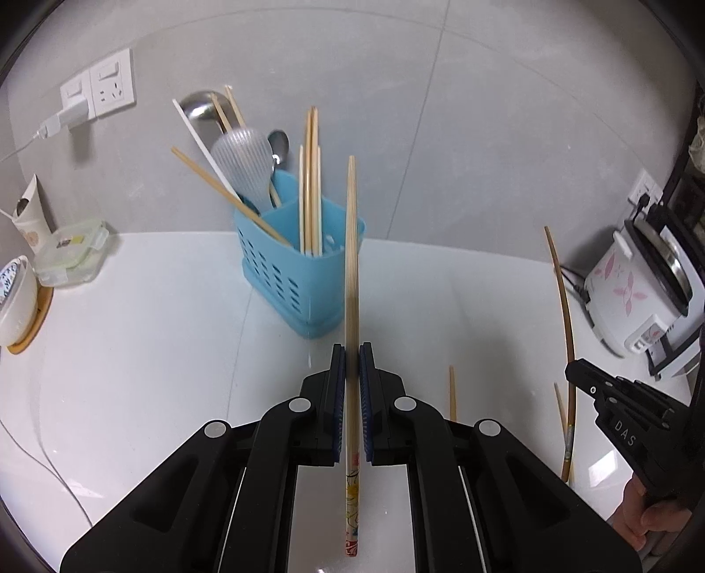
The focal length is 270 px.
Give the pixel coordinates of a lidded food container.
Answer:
(71,256)

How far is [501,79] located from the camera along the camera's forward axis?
0.22 m

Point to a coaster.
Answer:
[44,311]

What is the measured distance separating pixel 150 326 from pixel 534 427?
53.2 cm

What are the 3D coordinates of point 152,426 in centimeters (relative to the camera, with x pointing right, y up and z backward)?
(-22.0, -15.2, -21.4)

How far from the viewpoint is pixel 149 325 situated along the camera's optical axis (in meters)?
0.29

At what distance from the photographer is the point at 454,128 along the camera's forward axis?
28.9 centimetres

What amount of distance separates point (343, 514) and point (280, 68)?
477mm

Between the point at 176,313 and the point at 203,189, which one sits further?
the point at 203,189

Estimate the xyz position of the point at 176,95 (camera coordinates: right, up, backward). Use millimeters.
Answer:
(-220, 247, -224)

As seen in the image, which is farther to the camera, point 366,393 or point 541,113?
point 541,113

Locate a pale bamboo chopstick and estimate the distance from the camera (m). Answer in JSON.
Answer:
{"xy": [351, 265], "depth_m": 0.145}

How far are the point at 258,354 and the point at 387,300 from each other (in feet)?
0.60

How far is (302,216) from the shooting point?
0.28 metres

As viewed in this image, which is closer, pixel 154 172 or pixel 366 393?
pixel 366 393

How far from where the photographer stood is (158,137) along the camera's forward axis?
26.3cm

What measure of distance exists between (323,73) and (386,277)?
0.29 meters

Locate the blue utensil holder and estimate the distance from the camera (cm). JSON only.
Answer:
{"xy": [304, 282], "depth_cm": 24.7}

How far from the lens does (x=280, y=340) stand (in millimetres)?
312

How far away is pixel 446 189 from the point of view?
1.203 ft

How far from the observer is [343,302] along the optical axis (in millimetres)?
316
